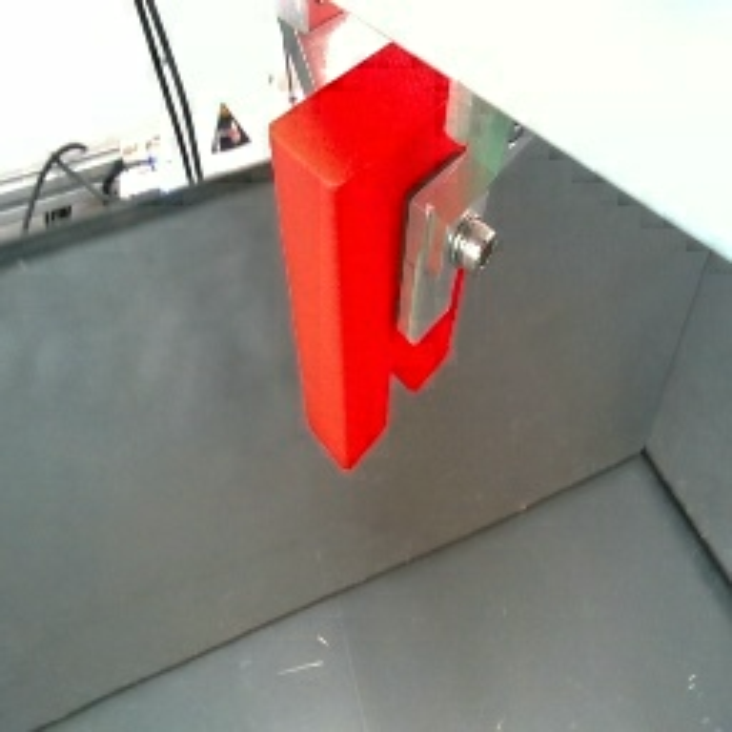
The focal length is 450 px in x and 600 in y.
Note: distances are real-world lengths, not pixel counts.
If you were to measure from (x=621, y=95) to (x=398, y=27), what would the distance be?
1.55 inches

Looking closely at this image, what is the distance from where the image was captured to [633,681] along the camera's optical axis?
0.900ft

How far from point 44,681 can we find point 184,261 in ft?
0.703

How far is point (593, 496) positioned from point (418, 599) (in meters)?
0.146

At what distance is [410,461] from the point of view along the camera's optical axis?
306mm

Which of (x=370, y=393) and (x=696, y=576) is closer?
(x=370, y=393)

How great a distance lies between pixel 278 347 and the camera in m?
0.282

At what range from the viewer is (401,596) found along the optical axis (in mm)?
309

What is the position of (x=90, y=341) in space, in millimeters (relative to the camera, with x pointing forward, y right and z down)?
(261, -157, -12)

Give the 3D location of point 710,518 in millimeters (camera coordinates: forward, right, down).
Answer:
(307, 244, 78)

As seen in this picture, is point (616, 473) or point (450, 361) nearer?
point (450, 361)

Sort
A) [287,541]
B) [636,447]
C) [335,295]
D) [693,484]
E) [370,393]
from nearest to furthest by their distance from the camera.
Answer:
[335,295]
[370,393]
[287,541]
[693,484]
[636,447]

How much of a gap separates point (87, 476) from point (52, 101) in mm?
570

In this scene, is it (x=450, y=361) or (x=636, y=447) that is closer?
(x=450, y=361)

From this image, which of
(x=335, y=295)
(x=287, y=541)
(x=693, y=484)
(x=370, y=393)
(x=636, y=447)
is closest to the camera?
(x=335, y=295)

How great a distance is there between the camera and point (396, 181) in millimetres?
113

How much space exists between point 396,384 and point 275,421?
8.0cm

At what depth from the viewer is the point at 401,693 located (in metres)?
0.280

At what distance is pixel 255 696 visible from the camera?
11.21 inches

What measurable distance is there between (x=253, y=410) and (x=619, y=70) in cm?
24.7

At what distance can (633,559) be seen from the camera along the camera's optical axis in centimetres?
31.1

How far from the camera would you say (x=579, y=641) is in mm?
287

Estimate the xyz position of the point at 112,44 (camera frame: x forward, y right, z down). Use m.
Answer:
(0.624, -0.344, -0.343)
